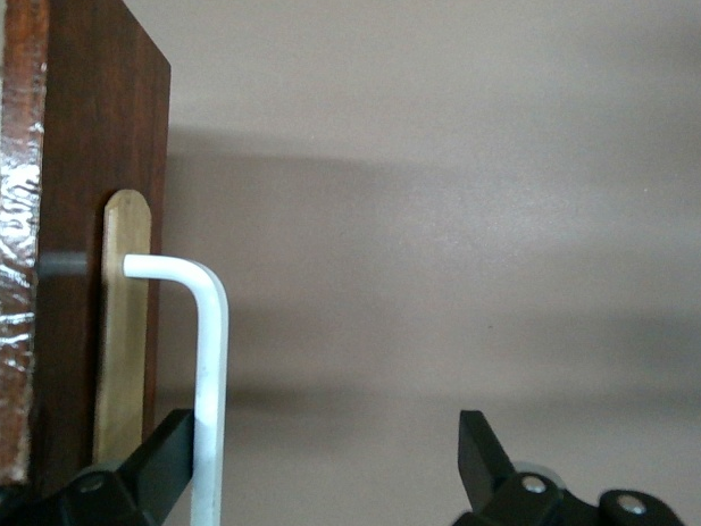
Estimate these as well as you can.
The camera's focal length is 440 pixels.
handle bar (x, y):
column 211, row 365
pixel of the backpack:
Not in this picture.
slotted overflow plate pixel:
Not in view.
pixel of the brass plate:
column 126, row 319
